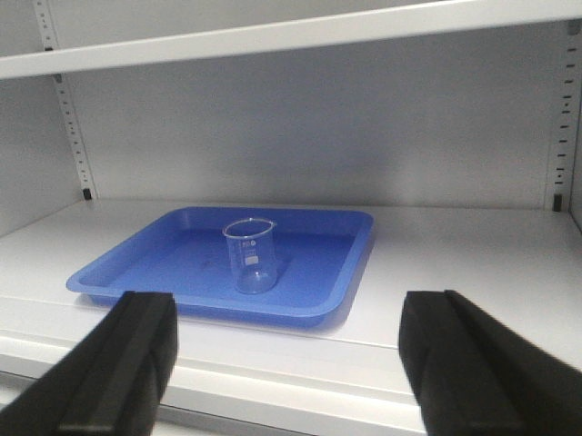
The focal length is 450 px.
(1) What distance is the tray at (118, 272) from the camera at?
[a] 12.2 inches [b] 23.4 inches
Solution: b
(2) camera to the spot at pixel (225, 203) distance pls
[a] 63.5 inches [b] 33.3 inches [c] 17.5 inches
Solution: b
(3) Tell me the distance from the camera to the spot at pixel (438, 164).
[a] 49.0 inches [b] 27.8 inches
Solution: b
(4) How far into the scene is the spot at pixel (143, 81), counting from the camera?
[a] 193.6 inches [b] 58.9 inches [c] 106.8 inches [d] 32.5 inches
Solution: d
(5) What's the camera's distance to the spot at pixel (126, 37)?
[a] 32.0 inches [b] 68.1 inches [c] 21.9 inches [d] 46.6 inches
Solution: a
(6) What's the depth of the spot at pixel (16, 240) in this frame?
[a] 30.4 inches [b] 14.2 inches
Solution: a
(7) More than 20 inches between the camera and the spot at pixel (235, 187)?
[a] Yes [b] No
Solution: a
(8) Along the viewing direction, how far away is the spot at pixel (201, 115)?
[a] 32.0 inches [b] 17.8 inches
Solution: a
